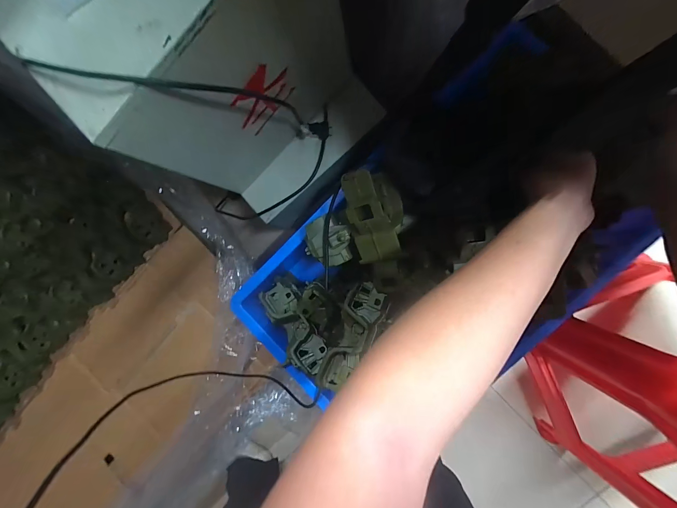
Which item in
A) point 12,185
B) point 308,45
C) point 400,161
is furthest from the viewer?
point 12,185

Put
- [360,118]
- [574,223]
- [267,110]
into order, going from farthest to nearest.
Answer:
[360,118]
[267,110]
[574,223]

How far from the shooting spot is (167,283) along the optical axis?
72.4 centimetres

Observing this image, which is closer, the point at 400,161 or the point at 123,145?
the point at 123,145

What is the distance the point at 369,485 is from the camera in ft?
0.460

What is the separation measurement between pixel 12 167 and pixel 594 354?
124.1cm

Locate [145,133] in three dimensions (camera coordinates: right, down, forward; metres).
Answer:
(-0.199, -0.124, 0.302)

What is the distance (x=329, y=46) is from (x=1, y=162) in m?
0.769

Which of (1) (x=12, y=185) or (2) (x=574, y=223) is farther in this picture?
(1) (x=12, y=185)

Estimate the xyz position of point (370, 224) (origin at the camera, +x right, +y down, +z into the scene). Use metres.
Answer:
(0.043, -0.039, 0.393)

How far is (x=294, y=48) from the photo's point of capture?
469 mm

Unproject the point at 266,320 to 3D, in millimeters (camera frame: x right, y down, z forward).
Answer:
(-125, 116, 513)

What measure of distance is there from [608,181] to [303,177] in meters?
0.427

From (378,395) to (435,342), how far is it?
0.046m

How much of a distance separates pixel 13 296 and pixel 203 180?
68.1 cm

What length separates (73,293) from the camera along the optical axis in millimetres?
690

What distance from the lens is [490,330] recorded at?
18.3 centimetres

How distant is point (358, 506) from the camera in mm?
133

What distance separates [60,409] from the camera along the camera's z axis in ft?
2.706

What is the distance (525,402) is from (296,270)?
2.275ft

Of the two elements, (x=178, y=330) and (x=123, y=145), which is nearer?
(x=123, y=145)

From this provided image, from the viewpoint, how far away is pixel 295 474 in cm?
15.2

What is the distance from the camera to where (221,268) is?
2.014 ft
